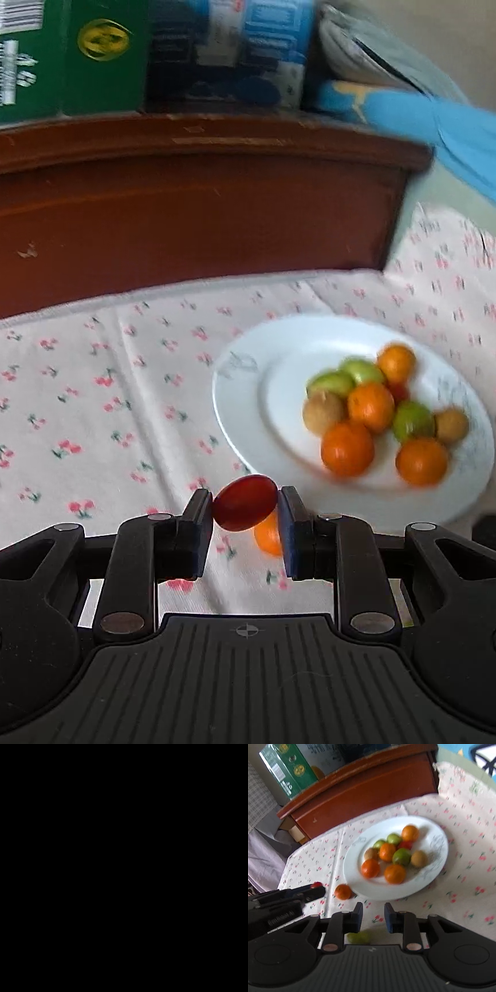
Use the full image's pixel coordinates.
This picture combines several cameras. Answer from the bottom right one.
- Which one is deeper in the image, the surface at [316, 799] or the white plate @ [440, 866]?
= surface at [316, 799]
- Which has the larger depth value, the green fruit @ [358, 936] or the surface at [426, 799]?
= surface at [426, 799]
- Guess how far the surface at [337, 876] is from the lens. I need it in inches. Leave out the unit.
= 11.8
